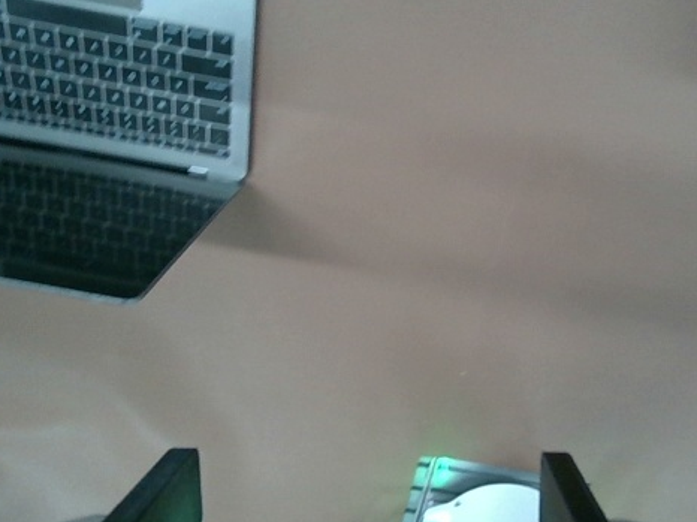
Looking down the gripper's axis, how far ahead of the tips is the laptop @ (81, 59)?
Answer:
31.9 cm
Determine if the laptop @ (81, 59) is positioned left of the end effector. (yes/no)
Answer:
yes
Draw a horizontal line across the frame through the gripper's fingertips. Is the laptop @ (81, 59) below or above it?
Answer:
above
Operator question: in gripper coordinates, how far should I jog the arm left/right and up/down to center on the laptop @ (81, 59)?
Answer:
25.1 cm to the left; 17.9 cm up
